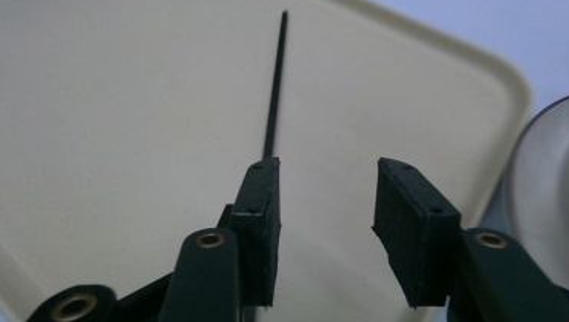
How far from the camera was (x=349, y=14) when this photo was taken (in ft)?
0.799

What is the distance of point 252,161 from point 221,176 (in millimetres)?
18

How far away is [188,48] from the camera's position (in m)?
0.228

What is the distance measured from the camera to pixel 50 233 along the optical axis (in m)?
0.160

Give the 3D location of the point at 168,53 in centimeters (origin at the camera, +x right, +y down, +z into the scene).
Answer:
(-7.6, -7.1, 22.6)

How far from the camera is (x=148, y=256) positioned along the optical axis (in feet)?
0.498

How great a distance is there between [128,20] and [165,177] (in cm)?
14.1

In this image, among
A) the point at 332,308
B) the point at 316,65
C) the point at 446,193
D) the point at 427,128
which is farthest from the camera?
the point at 316,65

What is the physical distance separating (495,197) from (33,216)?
0.739 ft

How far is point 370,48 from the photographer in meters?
0.223

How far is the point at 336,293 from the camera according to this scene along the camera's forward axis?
0.455 ft

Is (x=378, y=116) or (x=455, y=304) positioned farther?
(x=378, y=116)

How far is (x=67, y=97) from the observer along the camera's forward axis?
206mm

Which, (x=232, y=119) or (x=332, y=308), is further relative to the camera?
(x=232, y=119)

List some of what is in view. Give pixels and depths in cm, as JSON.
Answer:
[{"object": "bowl", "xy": [568, 204], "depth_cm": 12.2}, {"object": "chopstick", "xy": [278, 79], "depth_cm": 20.9}]

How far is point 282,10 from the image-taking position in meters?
0.248

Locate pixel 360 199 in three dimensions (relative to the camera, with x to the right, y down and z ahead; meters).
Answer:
(0.037, 0.019, 0.162)

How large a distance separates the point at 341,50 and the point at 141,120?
13.3cm
